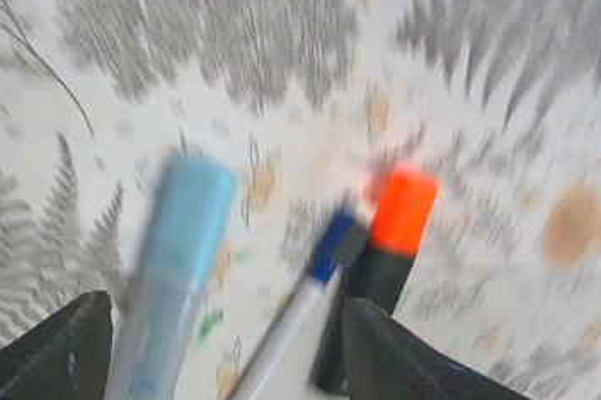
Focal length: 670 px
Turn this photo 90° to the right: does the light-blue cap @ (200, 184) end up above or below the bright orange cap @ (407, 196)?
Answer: Above.
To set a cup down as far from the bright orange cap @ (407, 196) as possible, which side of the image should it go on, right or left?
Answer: Left.
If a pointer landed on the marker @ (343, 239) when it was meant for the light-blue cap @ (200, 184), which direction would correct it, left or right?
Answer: Left.
